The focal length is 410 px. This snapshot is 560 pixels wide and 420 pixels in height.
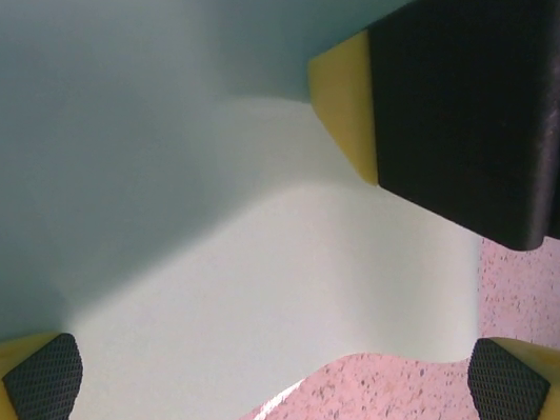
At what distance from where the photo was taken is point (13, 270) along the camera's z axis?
85 millimetres

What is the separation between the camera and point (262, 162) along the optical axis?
125mm

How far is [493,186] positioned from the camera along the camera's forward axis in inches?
3.22

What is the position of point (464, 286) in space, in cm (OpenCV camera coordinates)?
(6.7, 2.8, 15.1)

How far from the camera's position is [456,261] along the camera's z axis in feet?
0.48

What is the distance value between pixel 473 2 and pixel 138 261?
90mm

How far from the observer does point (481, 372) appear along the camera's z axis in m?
0.09

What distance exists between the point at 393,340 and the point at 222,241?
0.287ft

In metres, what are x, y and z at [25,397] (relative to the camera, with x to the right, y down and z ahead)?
(-0.047, 0.034, 0.074)

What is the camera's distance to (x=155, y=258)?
4.15 inches

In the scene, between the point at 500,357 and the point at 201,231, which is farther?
the point at 201,231

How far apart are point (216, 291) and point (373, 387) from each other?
0.325 feet

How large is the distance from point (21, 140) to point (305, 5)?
9.1 centimetres

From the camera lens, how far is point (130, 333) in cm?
10.3

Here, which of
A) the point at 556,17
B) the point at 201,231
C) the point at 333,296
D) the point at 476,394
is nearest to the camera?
the point at 556,17

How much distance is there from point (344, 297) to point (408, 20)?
102 mm

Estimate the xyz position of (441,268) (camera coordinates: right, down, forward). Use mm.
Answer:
(57, 21, 146)

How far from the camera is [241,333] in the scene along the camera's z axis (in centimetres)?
12.7

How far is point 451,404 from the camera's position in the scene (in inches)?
9.01

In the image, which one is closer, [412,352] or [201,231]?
[201,231]

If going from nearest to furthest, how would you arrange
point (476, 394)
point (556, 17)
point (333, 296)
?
point (556, 17), point (476, 394), point (333, 296)

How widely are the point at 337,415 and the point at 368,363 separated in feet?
0.08

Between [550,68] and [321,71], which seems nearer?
[550,68]
